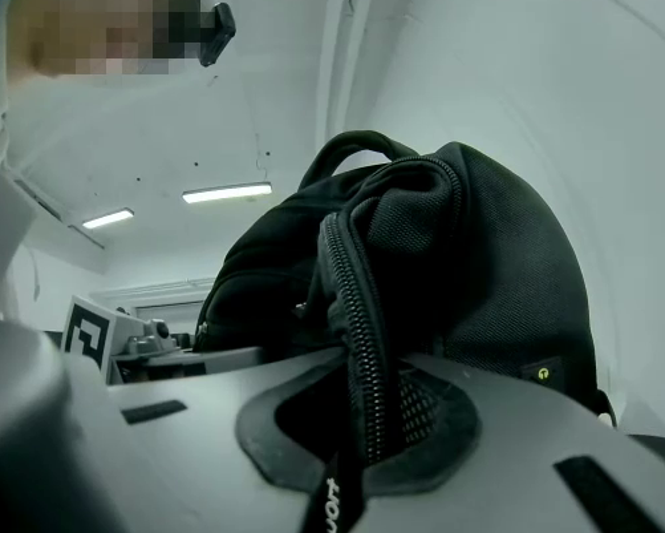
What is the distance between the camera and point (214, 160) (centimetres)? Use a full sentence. The range from the camera to point (214, 160) is 242.9 centimetres.
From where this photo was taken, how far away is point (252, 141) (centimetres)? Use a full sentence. The range from the camera to point (252, 141) is 226.9 centimetres.
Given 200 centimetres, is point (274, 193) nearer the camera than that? nope
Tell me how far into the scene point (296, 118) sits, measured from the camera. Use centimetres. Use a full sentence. The distance from the camera to point (296, 118) is 203.9 centimetres.
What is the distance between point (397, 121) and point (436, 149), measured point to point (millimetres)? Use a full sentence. A straight line from point (397, 121) to point (436, 149) would be 491 millimetres long.
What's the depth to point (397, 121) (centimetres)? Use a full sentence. Along the camera's viewing axis, point (397, 121) is 111.1 centimetres out.
